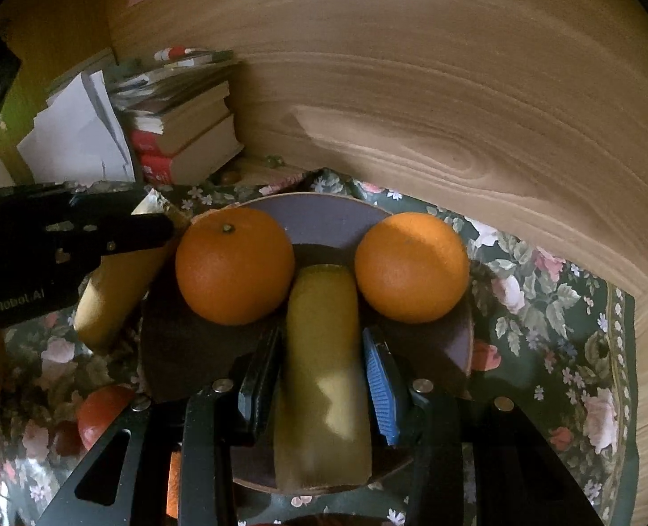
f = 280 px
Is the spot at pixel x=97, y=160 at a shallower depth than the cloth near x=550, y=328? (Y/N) N
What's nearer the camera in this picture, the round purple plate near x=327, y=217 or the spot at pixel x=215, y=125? the round purple plate near x=327, y=217
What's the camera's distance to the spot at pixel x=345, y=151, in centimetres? around 24.8 cm
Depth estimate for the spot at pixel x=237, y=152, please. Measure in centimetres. around 29.6 cm
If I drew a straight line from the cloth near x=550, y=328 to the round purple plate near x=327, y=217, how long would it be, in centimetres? around 20.2 cm
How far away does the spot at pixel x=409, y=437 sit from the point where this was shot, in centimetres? around 6.3 cm
